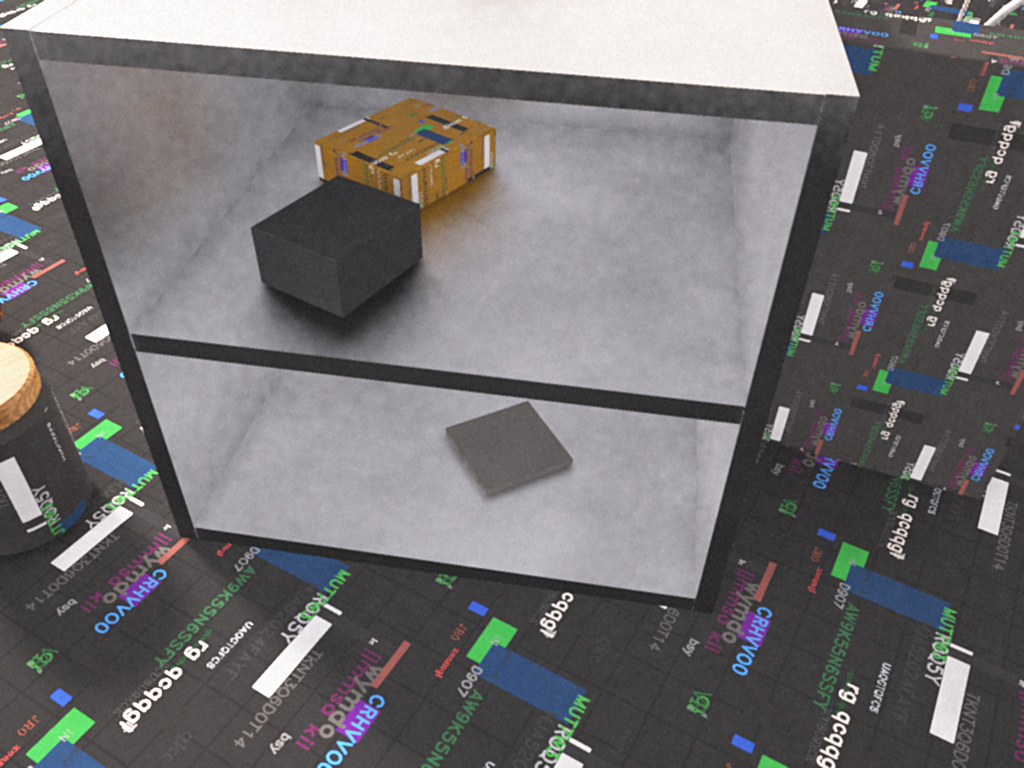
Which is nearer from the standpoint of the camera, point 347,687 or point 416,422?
point 347,687

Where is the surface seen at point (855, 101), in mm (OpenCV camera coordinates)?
(119, -98, 309)

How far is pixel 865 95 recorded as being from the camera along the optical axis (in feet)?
1.491

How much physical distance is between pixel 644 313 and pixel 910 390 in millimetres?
203

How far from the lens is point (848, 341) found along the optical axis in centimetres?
54.5

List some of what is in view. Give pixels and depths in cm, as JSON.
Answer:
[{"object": "box", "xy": [338, 244], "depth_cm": 43.9}]

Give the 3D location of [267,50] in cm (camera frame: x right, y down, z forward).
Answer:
(-9.1, -12.4, 33.2)

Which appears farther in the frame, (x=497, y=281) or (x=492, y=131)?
(x=492, y=131)

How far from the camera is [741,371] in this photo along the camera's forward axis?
42.5cm

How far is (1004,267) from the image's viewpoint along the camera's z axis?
480 mm

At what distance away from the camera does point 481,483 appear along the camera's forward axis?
1.836ft

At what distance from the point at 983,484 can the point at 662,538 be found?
0.216 metres

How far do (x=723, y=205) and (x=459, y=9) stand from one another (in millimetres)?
236

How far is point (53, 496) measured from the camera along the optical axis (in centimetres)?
52.1

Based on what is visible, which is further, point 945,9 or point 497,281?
point 945,9

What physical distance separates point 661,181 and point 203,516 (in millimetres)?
353

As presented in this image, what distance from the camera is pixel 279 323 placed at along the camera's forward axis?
0.447m

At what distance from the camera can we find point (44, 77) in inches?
13.94
